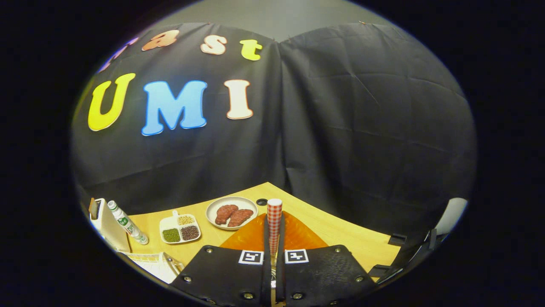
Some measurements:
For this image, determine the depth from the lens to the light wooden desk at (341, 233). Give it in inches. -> 14 in.
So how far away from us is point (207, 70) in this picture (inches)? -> 22 in.
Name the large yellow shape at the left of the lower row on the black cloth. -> The letter U
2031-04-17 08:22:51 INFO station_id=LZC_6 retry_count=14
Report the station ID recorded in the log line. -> LZC_6
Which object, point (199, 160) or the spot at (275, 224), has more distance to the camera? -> Point (199, 160).
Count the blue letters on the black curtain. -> There is one blue letter.
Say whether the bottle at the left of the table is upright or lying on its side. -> Upright
